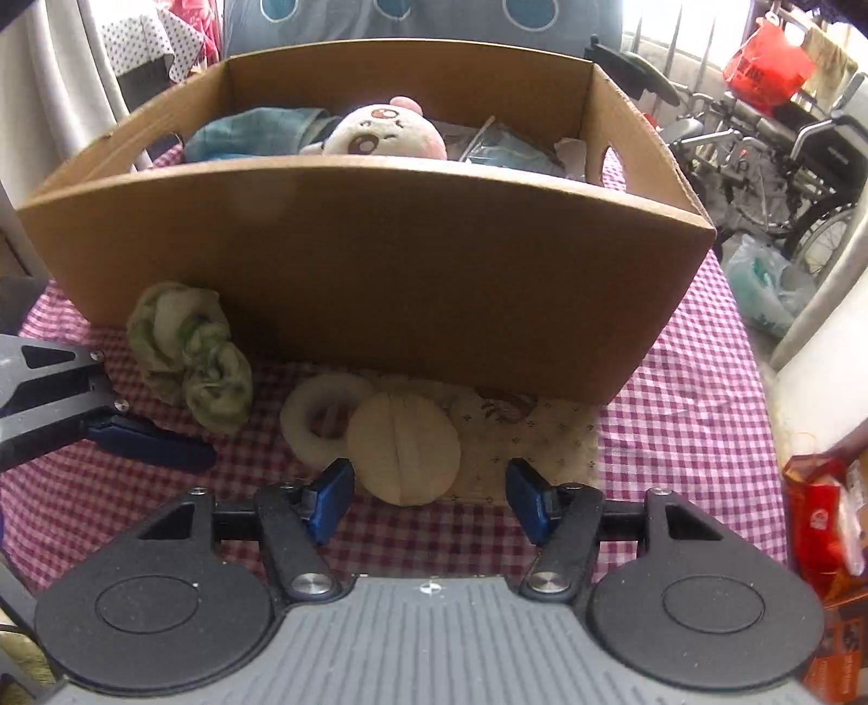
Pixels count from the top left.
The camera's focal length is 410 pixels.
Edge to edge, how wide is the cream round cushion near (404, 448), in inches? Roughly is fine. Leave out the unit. 2
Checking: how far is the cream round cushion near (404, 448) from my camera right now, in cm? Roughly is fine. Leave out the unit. 18
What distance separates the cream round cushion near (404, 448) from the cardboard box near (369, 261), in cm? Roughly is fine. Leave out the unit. 8
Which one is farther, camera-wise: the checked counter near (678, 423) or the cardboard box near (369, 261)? checked counter
